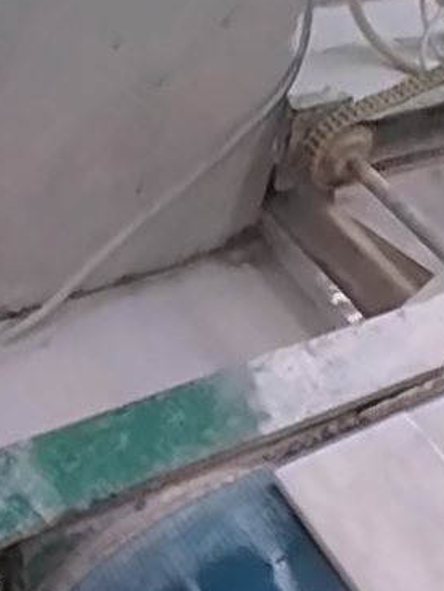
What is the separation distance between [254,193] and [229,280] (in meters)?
0.17

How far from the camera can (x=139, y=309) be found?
1.75 m

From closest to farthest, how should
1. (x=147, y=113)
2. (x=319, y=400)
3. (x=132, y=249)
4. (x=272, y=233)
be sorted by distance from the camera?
1. (x=319, y=400)
2. (x=147, y=113)
3. (x=132, y=249)
4. (x=272, y=233)

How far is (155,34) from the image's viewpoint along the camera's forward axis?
1.44 meters

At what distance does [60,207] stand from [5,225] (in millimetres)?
87

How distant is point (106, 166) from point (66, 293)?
23.4 centimetres

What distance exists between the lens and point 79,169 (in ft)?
5.01

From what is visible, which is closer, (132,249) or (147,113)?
(147,113)

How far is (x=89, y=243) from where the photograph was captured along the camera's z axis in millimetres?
1618

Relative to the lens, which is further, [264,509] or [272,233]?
[272,233]

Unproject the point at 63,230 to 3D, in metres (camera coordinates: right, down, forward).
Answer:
(-0.247, -0.103, 1.582)

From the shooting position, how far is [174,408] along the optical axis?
670 millimetres

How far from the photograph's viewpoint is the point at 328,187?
1650mm

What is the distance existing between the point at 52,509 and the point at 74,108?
3.043 feet

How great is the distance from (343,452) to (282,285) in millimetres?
1256

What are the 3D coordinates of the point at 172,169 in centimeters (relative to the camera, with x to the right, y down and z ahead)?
(-7.9, -20.5, 162.6)

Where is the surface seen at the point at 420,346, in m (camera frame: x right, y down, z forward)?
(0.148, 0.037, 0.753)

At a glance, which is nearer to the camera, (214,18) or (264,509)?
(264,509)

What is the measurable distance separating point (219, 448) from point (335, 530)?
0.379 ft

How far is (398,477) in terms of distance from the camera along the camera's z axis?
0.61 m

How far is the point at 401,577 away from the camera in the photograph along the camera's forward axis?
56.0 centimetres

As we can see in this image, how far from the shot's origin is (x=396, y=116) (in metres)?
2.10

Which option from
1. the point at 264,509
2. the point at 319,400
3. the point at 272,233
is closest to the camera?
the point at 264,509
